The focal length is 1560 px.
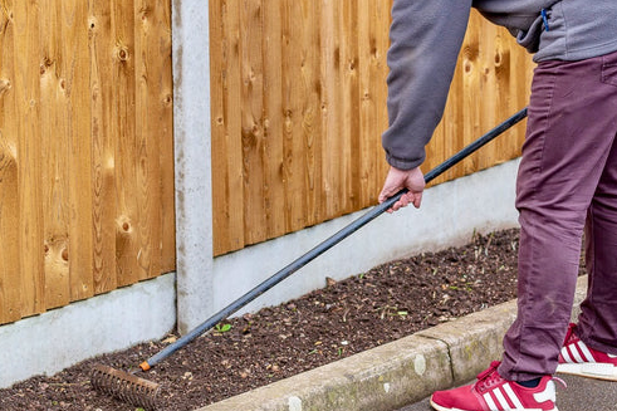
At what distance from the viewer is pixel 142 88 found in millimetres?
4435

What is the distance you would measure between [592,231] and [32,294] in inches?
62.7

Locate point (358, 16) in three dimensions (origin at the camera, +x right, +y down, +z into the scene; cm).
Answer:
(16, -61, 505)

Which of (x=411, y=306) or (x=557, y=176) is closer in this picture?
(x=557, y=176)

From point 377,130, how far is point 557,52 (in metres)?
1.29

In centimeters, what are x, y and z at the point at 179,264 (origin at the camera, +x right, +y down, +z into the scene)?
(-38, 17, 465)

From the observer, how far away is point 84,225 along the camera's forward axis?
4377 millimetres

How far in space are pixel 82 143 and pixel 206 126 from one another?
407mm

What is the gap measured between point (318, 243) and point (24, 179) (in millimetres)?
1217

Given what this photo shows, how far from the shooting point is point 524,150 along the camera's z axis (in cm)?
421

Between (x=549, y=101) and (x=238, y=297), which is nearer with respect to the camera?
(x=549, y=101)

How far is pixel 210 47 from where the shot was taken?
4562mm

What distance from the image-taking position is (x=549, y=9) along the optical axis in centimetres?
402

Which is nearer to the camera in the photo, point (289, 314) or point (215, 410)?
point (215, 410)

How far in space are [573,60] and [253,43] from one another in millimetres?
1108

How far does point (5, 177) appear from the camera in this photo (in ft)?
13.5

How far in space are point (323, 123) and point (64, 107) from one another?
3.42ft

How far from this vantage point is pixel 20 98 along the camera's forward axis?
13.5 feet

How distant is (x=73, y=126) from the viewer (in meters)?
4.27

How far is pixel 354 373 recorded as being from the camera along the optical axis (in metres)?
4.36

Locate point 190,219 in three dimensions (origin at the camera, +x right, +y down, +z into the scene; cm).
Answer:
(-34, 4, 458)
